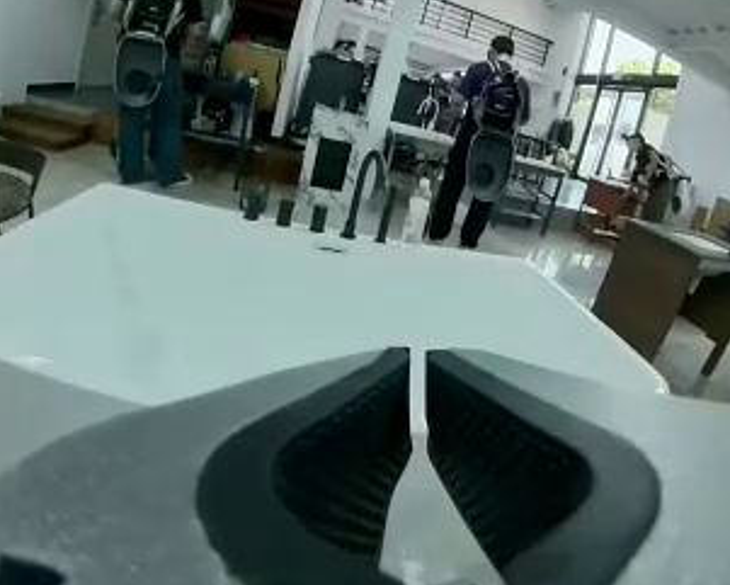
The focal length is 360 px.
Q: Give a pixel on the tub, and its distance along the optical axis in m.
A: x=207, y=302, 0.74 m
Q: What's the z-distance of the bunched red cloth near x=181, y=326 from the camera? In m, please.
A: can't see any bunched red cloth
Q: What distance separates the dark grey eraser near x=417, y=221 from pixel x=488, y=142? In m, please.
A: no dark grey eraser in this image
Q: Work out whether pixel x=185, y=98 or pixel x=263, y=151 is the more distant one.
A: pixel x=263, y=151
